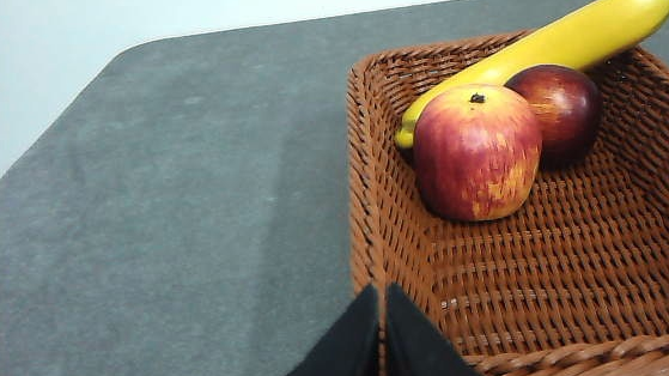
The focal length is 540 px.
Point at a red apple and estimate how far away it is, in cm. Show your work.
Location: (478, 133)
Edges: (472, 221), (481, 85)
Span in the image = √((481 − 472)² + (221 − 85)²) = 136 px
Real span ≈ 7.4 cm
Depth = focal length × real span ÷ span in the image = 540 × 7.4 ÷ 136 = 29.4 cm
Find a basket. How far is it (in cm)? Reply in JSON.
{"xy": [608, 293], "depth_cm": 25.5}
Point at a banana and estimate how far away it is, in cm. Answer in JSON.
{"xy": [608, 25], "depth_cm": 33.6}
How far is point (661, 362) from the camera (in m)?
0.171
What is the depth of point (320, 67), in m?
0.561
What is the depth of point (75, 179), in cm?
41.4
